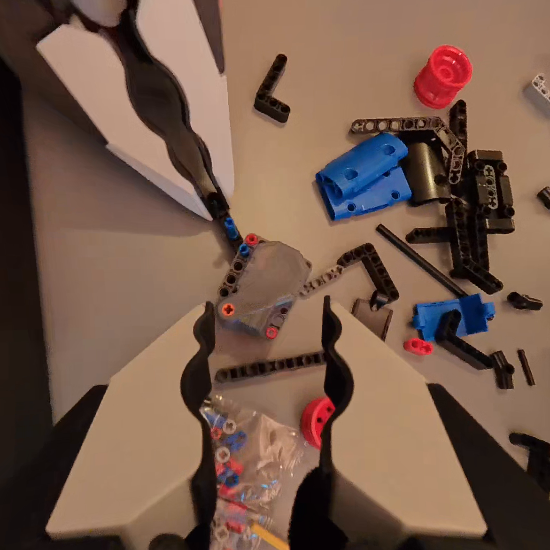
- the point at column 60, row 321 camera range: 19.6 cm
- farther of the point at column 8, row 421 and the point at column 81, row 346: the point at column 81, row 346
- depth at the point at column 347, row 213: 24.4 cm
